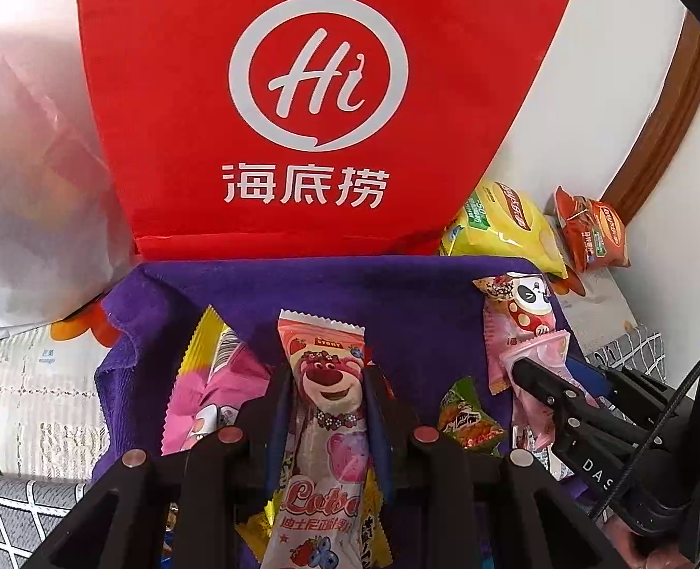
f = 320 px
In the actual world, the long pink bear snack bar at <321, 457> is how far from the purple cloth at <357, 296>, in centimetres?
15.1 cm
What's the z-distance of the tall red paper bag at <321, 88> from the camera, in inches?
5.1 in
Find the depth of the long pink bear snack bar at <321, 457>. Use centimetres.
9.0 cm
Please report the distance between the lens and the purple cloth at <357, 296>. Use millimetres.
233 mm
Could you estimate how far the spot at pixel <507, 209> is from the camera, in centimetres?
29.9 cm
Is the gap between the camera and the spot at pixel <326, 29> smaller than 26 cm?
Yep
